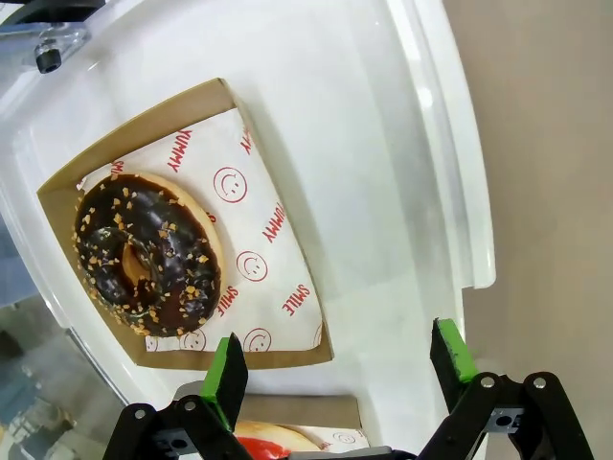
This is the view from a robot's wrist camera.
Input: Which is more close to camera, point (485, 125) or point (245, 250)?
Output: point (485, 125)
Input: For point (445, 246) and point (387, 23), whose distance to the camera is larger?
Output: point (445, 246)
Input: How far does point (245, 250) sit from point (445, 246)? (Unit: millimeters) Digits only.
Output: 99
